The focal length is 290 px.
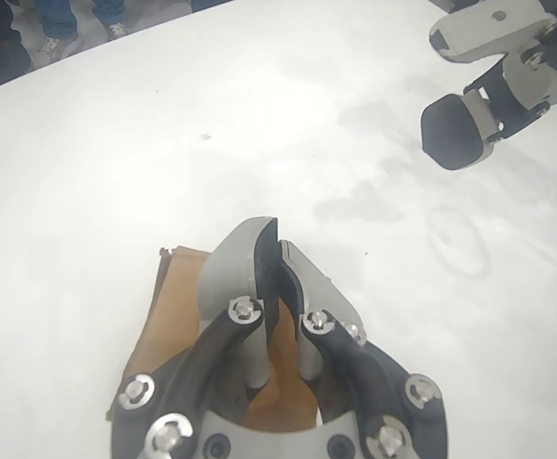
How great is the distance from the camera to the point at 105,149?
269 mm

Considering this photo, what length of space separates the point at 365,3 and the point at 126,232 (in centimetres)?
48.0

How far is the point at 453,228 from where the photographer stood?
0.275 m

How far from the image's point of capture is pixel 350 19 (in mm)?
419

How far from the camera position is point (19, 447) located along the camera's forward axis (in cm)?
16.2

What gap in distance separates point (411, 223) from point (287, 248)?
0.623 ft

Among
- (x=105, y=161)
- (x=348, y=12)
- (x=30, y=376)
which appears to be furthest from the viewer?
(x=348, y=12)

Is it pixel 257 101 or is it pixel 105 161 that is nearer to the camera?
pixel 105 161

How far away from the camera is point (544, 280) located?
10.27 inches

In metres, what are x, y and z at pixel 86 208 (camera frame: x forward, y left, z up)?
(0.241, 0.159, 0.017)

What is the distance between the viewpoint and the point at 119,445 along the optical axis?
0.061m

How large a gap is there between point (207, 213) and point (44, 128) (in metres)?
0.180

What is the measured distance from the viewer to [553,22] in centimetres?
11.9

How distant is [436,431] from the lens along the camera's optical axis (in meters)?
0.064

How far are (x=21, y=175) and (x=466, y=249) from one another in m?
0.403

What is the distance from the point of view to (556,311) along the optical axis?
0.814 ft

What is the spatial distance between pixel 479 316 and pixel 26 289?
14.09 inches

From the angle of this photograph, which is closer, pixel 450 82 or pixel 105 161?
pixel 105 161

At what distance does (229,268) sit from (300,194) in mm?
171

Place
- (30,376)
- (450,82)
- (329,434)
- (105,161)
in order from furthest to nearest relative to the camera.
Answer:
1. (450,82)
2. (105,161)
3. (30,376)
4. (329,434)

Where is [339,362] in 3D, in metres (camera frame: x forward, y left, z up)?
(0.077, -0.017, -0.036)

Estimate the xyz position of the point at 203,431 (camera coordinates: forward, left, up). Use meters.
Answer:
(0.060, 0.016, -0.044)

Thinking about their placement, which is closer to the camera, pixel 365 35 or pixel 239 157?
pixel 239 157
